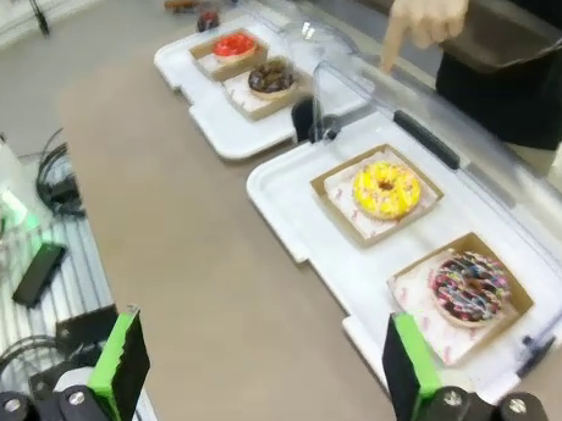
Operator: How far is the surface at <323, 45> to the surface at <430, 411>? (in cm)
Robot: 57.2 centimeters
Operator: In this photo, does the surface at <359, 21> lie less than 200 centimeters from the point the shot was taken from?
Robot: no
Operator: For this photo, is the surface at <524, 347> or the surface at <105, 46> closer to the camera?
Robot: the surface at <524, 347>
Operator: In terms of depth, which comes first from the camera: the surface at <430, 411> or the surface at <374, 171>?
Robot: the surface at <430, 411>
Operator: distance the surface at <359, 21> and the surface at <20, 17>
(in cm)
Robot: 314.2 centimeters
Operator: Tell me which of the surface at <323, 45> and the surface at <20, 17> sits nearer to the lens.
Robot: the surface at <323, 45>
